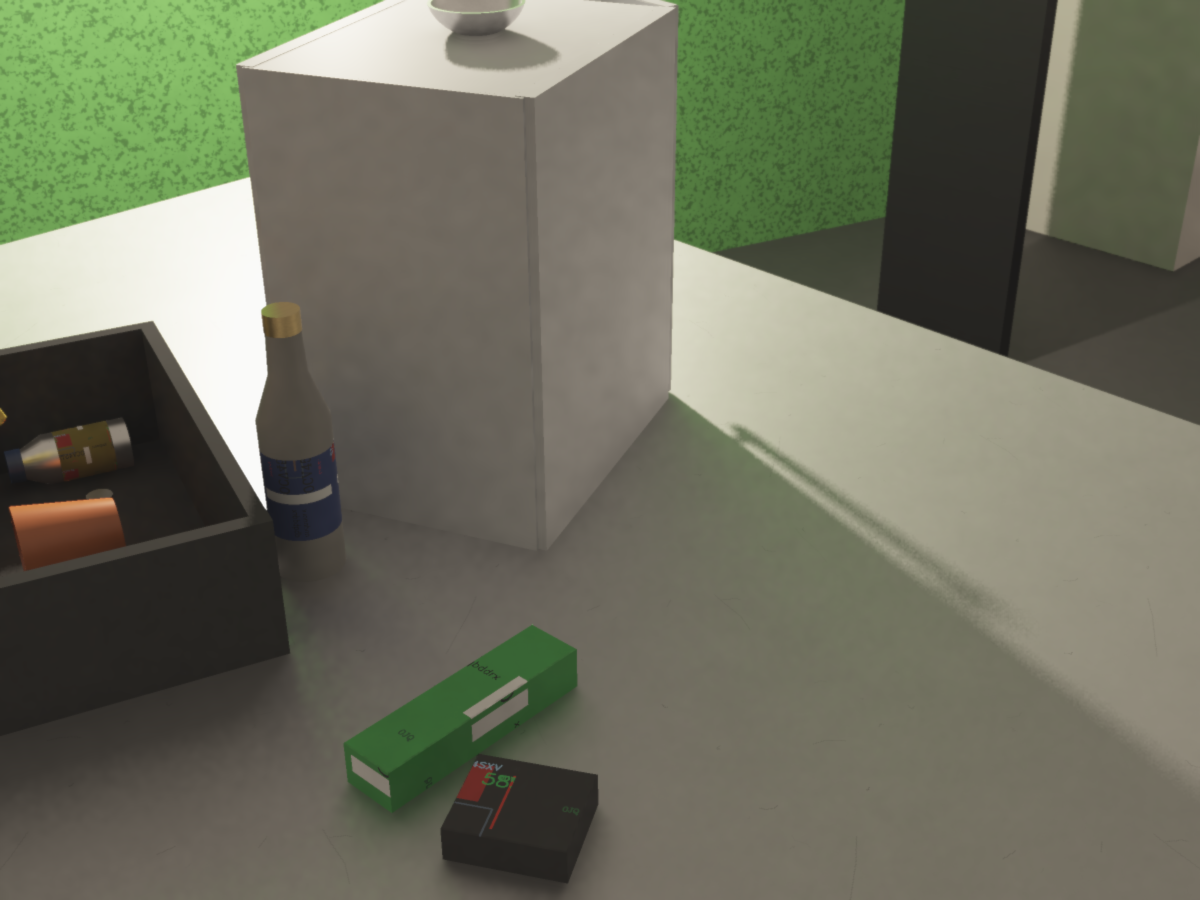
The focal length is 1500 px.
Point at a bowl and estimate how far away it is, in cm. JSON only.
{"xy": [476, 21], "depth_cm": 122.1}
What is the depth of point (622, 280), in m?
1.328
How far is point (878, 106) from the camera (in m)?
4.148
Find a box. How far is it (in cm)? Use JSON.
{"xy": [520, 818], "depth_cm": 95.1}
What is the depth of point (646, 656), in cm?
114.3
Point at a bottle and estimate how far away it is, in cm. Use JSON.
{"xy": [297, 454], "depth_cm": 117.6}
